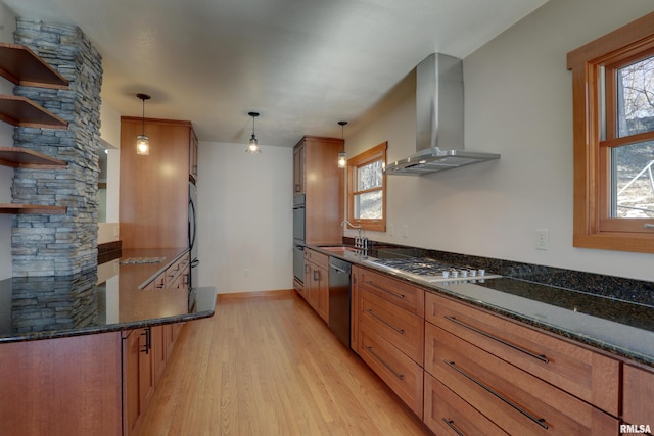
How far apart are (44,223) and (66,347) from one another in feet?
3.84

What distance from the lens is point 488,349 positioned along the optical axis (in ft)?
4.24

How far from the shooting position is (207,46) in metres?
2.08

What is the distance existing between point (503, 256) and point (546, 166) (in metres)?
0.60

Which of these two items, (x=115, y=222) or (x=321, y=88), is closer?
(x=321, y=88)

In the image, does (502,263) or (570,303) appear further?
(502,263)

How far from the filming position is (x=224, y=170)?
4.75 m

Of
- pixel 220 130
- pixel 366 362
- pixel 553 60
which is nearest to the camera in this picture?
pixel 553 60

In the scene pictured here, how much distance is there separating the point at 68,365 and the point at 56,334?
0.18 m

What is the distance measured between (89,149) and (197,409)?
1926 mm

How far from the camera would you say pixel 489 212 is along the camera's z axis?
206 centimetres

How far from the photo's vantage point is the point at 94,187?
2244 mm

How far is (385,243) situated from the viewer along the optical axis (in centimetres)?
338

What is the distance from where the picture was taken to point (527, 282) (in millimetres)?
1748

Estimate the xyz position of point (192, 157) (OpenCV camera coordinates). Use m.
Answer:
(-1.75, -0.79, 3.96)

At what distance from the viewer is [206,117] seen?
3576 millimetres

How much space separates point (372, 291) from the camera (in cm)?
231

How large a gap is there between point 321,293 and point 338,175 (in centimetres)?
184

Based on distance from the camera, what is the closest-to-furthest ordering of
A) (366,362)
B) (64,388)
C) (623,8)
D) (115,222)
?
1. (64,388)
2. (623,8)
3. (366,362)
4. (115,222)

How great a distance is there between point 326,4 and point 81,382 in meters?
2.08

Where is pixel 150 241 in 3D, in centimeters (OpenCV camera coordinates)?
(-209, 28, 359)

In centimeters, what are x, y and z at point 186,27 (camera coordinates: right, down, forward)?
(-87, -118, 187)

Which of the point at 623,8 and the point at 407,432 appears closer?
the point at 623,8
